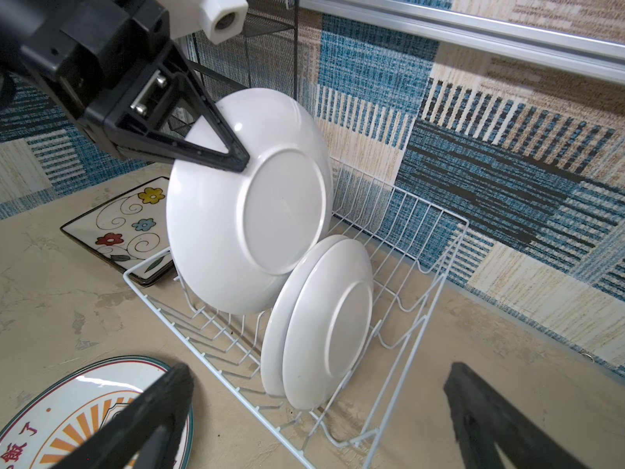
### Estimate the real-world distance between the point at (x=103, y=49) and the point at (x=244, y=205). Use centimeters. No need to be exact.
Around 11 centimeters

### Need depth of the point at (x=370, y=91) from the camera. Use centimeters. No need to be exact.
Around 48 centimeters

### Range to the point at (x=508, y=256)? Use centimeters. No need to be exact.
Around 47 centimeters

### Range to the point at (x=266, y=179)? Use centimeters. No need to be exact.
Around 22 centimeters

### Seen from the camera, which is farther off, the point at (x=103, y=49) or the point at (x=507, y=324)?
The point at (x=507, y=324)

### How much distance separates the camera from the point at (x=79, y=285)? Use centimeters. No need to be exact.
Around 45 centimeters

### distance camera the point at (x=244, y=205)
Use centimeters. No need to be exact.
Around 21 centimeters

